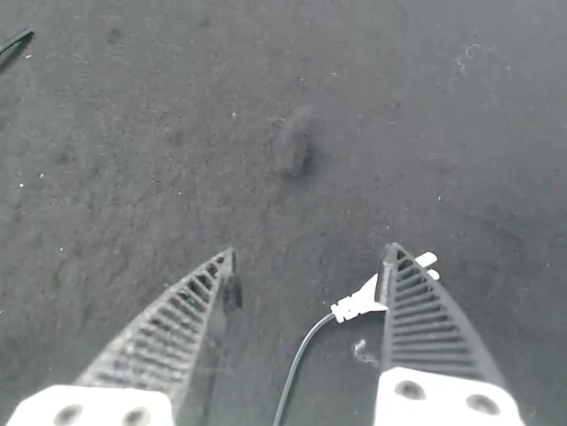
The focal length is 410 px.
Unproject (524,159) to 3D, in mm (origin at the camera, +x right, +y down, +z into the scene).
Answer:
(133, -29, 229)

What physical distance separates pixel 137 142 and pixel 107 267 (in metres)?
0.071

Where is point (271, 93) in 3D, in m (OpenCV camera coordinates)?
(-0.007, -0.071, 0.240)

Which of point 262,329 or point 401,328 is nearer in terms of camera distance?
point 401,328

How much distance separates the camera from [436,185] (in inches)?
8.73

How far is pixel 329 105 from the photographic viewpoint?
0.782ft

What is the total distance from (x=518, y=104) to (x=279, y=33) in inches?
5.90

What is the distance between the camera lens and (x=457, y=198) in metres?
0.219

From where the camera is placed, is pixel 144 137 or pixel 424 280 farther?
pixel 144 137

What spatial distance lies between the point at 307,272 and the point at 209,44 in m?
0.154

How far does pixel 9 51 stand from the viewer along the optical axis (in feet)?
0.802

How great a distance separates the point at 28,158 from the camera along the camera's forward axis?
218 mm

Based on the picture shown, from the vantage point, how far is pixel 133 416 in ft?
0.246

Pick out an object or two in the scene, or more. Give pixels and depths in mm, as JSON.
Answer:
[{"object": "small white plug", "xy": [359, 306], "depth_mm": 193}]

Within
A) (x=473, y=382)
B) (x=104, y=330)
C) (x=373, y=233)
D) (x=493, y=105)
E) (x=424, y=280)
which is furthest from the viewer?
(x=493, y=105)

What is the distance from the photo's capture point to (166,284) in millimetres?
196

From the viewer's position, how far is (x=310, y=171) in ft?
0.729

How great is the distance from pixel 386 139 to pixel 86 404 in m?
0.198
